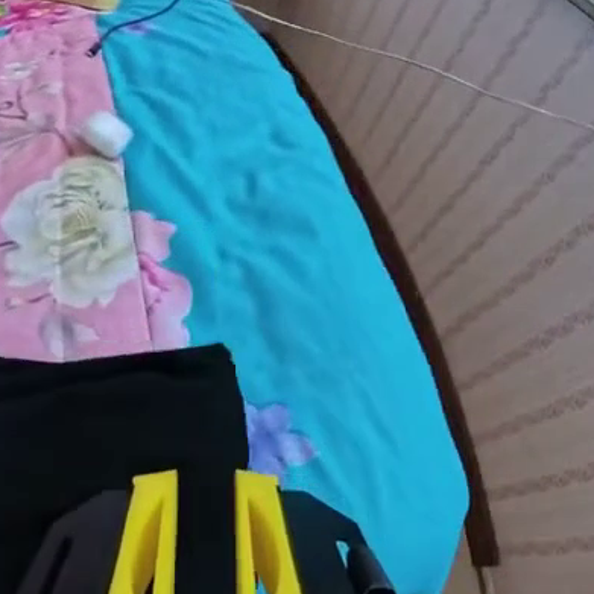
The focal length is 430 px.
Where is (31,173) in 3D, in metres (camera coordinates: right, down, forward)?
(-0.234, -0.135, 0.360)

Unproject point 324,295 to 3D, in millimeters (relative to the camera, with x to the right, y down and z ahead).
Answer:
(22, -2, 359)

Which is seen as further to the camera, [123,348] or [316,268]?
[316,268]

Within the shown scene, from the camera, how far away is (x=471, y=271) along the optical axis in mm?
921

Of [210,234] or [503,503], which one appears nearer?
[210,234]

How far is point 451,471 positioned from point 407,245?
850mm

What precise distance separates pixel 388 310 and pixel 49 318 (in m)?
0.270

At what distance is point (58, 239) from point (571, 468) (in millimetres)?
842

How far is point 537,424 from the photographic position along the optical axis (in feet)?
2.473

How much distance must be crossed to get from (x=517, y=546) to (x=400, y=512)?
701mm

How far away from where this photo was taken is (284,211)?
16.04 inches

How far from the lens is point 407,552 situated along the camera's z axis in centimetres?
27.1

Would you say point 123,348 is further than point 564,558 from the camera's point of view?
No

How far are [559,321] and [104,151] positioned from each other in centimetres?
74.1

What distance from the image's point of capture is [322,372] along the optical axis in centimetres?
31.7

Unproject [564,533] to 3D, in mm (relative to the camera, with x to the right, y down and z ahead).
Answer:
(533, 376, 651)

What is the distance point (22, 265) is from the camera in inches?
11.86

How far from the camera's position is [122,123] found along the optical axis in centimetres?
40.9

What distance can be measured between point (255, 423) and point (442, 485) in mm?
157

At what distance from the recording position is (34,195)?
1.133 ft

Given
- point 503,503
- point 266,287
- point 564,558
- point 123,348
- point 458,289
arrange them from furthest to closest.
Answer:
point 458,289
point 503,503
point 564,558
point 266,287
point 123,348

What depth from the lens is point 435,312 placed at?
40.47 inches

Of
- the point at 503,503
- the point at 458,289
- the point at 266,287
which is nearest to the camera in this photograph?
the point at 266,287
